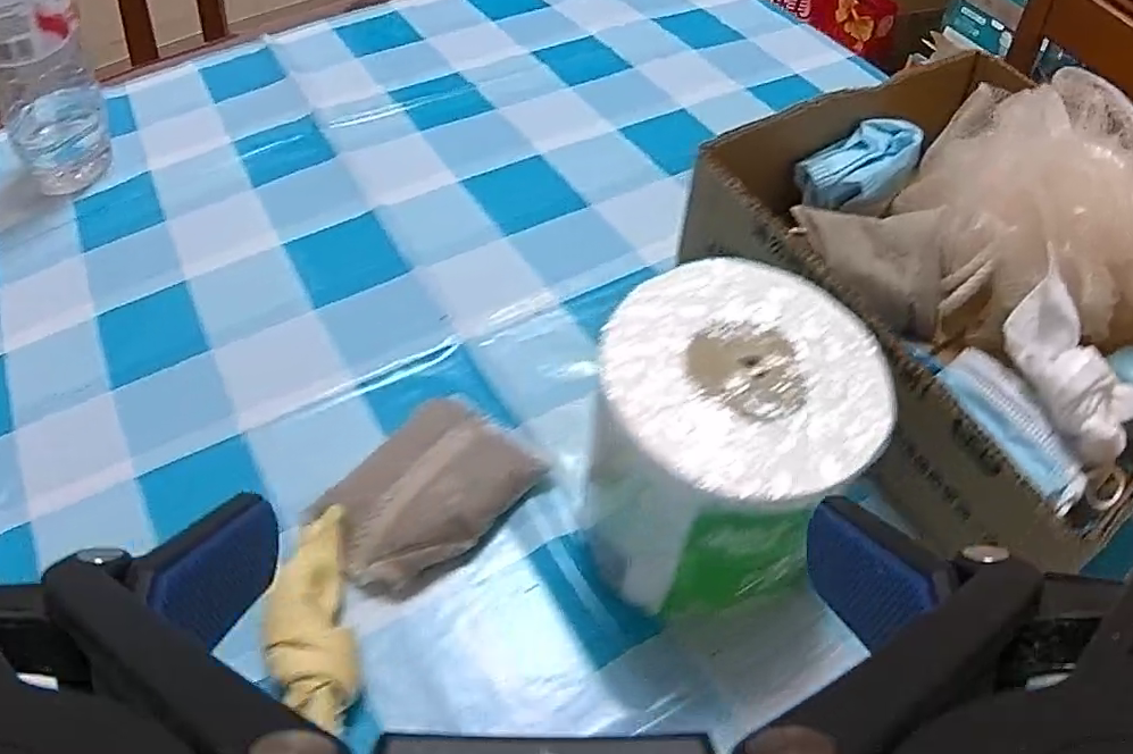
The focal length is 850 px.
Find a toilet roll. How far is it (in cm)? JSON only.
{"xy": [734, 427], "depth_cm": 25.2}
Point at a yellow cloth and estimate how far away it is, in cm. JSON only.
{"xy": [314, 620], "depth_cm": 28.2}
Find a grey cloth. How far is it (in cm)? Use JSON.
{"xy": [439, 495], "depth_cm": 32.4}
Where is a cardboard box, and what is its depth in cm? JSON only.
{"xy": [984, 495], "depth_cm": 28.5}
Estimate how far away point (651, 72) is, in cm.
57.5
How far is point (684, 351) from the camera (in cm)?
27.3
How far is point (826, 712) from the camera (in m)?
0.07
